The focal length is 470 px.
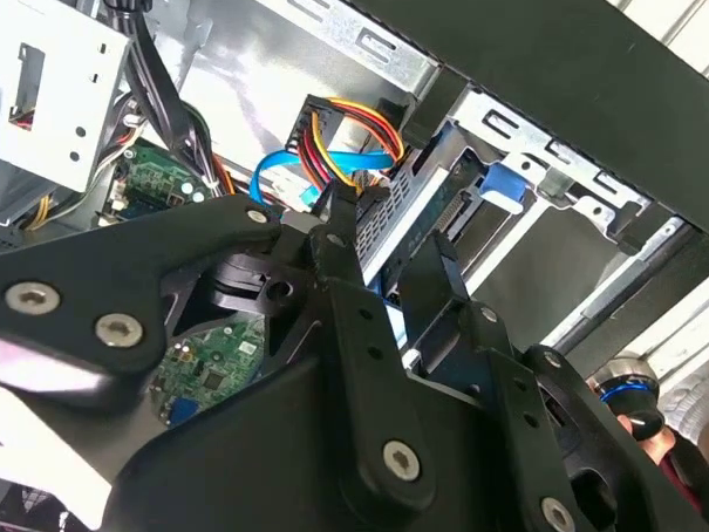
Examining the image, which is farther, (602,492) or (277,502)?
(602,492)

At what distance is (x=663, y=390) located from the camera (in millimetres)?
463

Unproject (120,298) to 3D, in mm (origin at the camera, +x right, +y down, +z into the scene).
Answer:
(-35, 5, 69)

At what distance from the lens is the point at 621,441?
0.094 meters

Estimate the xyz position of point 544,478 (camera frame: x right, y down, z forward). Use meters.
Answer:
(0.029, 0.033, 0.072)

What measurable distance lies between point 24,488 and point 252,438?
370 millimetres

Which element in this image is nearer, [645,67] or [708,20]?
[645,67]

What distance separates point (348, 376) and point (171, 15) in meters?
0.229

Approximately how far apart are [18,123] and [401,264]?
15.1cm

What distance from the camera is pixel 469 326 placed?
0.115m

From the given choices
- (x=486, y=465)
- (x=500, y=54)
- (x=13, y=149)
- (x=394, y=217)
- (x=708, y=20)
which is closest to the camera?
(x=486, y=465)

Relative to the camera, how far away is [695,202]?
6.25 inches

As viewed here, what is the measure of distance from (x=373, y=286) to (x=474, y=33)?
0.368 feet

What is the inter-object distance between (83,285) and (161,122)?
15.3 centimetres

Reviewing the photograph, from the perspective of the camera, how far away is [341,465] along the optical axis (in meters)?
0.064

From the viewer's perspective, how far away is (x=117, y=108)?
0.224 metres

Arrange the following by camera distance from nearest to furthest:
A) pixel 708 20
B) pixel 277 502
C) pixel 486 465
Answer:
pixel 277 502
pixel 486 465
pixel 708 20

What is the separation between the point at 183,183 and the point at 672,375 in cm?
47.8

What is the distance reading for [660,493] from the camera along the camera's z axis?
0.084 metres

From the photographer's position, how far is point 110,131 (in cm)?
23.2

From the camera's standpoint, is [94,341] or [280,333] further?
[280,333]

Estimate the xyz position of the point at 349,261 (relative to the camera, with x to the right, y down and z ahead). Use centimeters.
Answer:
(-0.1, -0.1, 11.2)

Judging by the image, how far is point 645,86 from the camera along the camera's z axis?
5.43 inches
